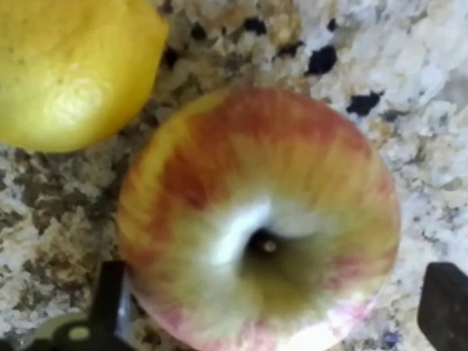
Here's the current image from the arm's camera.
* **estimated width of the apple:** 3 in
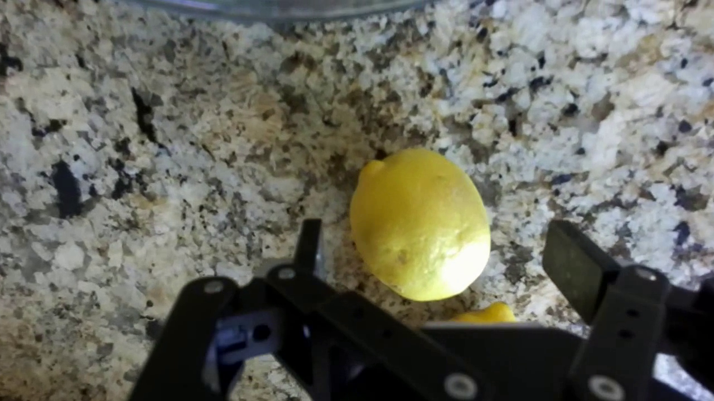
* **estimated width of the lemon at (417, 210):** 2 in
